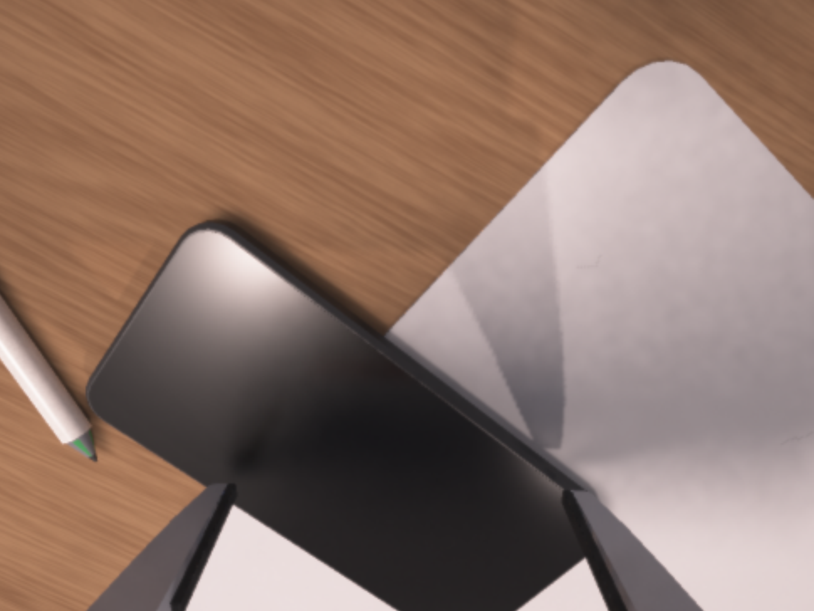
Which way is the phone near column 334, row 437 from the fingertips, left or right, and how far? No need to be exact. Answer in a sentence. Lining my fingers up with the phone near column 334, row 437 takes a sideways move of 2 centimetres to the left.
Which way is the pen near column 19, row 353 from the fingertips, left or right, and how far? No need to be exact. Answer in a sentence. Lining my fingers up with the pen near column 19, row 353 takes a sideways move of 11 centimetres to the left.
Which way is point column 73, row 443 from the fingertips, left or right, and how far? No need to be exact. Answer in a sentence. Lining my fingers up with point column 73, row 443 takes a sideways move of 10 centimetres to the left.
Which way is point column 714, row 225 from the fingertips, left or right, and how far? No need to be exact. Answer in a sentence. Lining my fingers up with point column 714, row 225 takes a sideways move of 8 centimetres to the right.
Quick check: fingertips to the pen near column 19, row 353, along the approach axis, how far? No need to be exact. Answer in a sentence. Measured along the approach axis, the fingertips are short of the pen near column 19, row 353 by 1 centimetre.
